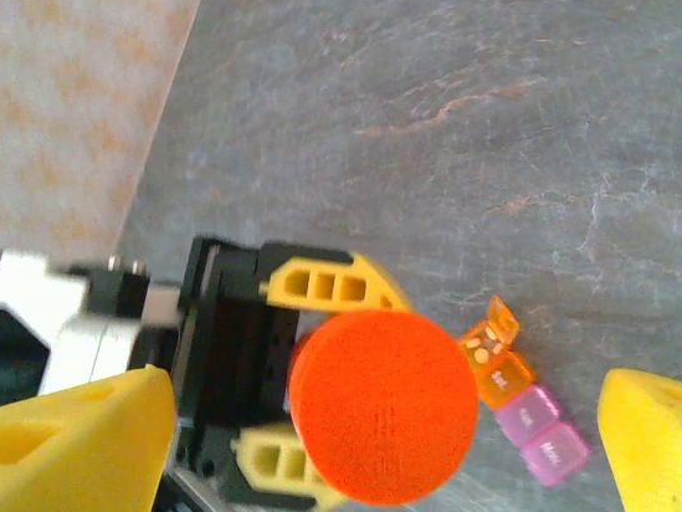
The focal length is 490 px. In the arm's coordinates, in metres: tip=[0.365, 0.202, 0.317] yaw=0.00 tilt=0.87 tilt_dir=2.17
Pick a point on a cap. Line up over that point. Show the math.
Cap: at (383, 406)
Spot straight below the gripper: (626, 343)
Error right in the image ≈ -0.023 m
Error up in the image ≈ -0.008 m
Image right, in the arm's axes = (cos(yaw), sin(yaw)) = (cos(0.00), sin(0.00)) = (1.000, 0.000)
Image up, in the arm's axes = (-sin(yaw), cos(yaw)) = (0.000, 1.000)
Move = error right × image right + error up × image up = -0.023 × (1.000, 0.000) + (-0.008) × (0.000, 1.000) = (-0.023, -0.008) m
New position = tip + move = (0.365, 0.202) + (-0.023, -0.008) = (0.342, 0.194) m
Length of the move = √((-0.023)² + (-0.008)²) = 0.024 m
Lined up to begin with (within 0.02 m)? 0.024 ≥ 0.02, so no
